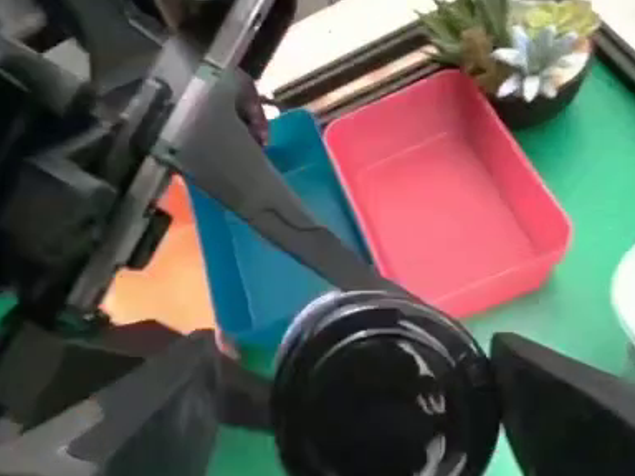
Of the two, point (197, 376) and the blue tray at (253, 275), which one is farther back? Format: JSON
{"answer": "blue tray at (253, 275)"}
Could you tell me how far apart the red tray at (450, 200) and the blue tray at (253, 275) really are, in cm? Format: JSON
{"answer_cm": 18.5}
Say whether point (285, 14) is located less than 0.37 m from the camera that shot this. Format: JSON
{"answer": true}
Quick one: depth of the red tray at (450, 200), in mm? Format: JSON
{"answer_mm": 465}
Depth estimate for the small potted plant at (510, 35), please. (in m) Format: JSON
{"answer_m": 0.408}
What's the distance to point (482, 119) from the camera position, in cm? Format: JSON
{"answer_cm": 44.0}
